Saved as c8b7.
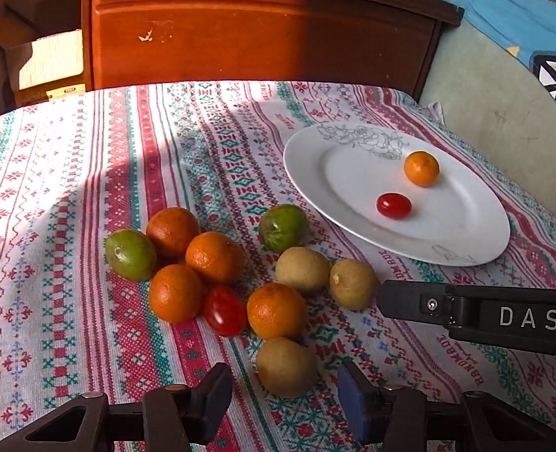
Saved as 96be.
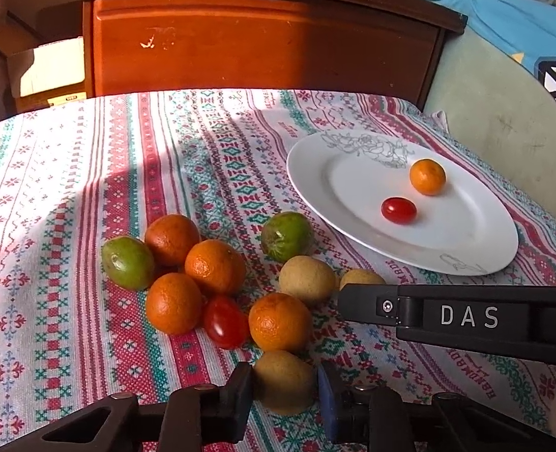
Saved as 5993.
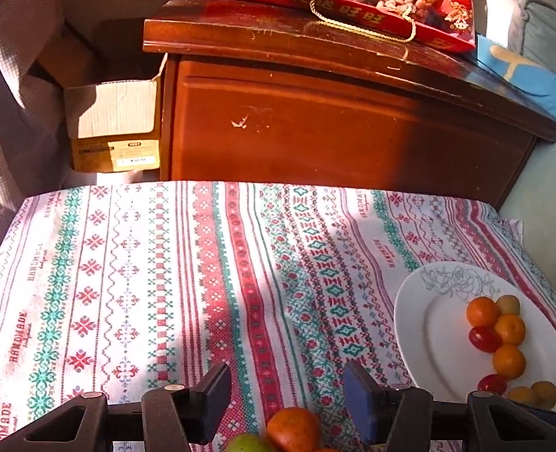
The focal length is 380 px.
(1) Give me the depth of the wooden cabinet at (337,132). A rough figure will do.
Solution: About 375 mm
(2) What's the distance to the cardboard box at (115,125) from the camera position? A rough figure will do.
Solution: About 445 mm
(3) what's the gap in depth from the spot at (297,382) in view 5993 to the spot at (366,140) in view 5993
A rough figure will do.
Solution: About 153 mm
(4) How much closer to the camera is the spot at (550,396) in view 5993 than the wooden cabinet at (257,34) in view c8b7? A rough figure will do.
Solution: 179 mm
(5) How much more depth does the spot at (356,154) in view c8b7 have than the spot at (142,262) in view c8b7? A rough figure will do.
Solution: About 153 mm
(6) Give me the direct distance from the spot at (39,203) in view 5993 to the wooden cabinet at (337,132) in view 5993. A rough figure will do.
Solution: About 299 mm
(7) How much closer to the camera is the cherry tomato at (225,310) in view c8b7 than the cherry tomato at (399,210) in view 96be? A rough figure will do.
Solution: 83 mm
